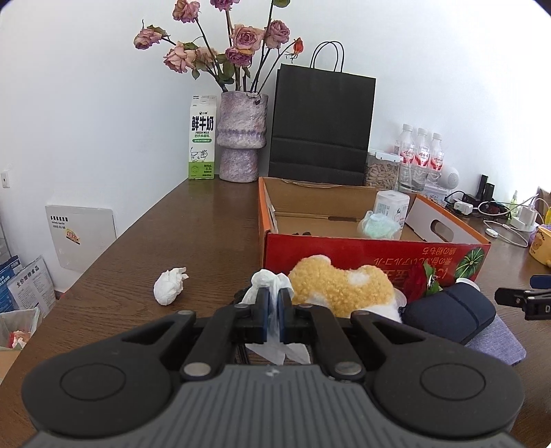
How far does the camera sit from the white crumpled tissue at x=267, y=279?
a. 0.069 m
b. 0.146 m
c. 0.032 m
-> b
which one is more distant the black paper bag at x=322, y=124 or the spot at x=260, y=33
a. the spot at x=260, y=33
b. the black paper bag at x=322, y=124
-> b
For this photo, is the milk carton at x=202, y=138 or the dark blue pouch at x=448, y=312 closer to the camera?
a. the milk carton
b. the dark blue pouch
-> b
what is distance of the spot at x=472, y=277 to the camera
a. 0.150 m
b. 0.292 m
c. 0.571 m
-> b
